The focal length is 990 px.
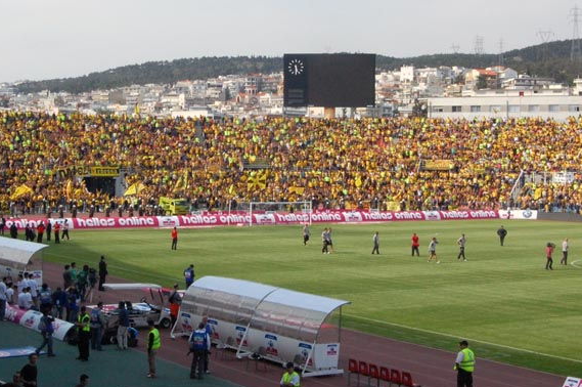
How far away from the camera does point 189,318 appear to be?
28404 mm

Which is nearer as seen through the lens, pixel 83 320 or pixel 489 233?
pixel 83 320

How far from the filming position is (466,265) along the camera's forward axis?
46.4m

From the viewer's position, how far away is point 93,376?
75.8 feet

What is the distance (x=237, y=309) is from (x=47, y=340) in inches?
196

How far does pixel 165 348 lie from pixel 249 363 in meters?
2.75

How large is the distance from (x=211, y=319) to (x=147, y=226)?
40.8 m

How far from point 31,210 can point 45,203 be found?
3.75ft

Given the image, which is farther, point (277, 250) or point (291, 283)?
point (277, 250)

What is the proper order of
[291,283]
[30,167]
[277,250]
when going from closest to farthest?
[291,283]
[277,250]
[30,167]

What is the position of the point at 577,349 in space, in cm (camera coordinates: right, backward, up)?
(771, -2739, -419)

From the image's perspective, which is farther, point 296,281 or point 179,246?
point 179,246

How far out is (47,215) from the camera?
220 ft

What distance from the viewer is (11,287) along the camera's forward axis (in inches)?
1361

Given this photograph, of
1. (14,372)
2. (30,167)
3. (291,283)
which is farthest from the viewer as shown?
(30,167)

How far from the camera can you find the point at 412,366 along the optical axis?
25148 mm

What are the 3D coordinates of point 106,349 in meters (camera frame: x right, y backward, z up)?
(-4.86, -26.36, -4.11)

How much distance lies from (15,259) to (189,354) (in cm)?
1171

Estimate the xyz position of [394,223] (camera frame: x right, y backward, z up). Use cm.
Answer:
(753, -7325, -219)

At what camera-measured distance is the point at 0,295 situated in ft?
100

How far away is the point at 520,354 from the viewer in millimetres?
26582

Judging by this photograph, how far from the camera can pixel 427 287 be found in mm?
39272

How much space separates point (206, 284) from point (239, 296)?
67.1 inches
